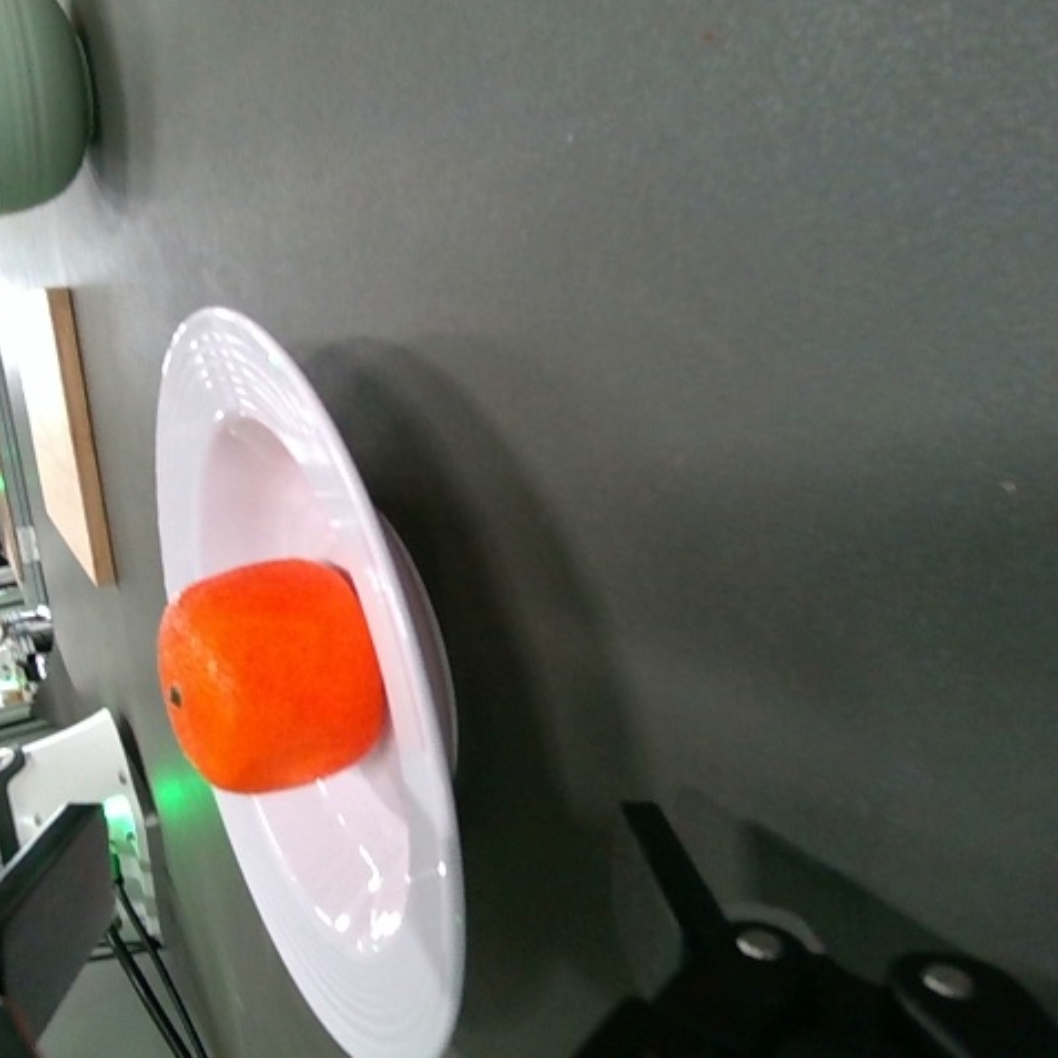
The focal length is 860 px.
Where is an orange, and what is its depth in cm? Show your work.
Location: (269, 670)
Opposite edges: (238, 568), (300, 783)
Size in pixels = √((300 - 238)² + (783 - 568)²) = 224 px
True size ≈ 6.1 cm
Depth = focal length × true size / size in pixels = 860 × 6.1 / 224 = 23.4 cm
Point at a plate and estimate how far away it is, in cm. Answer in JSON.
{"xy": [347, 857], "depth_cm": 26.7}
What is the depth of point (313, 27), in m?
0.224
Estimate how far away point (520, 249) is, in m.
0.167
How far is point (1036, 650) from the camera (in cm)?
9.8
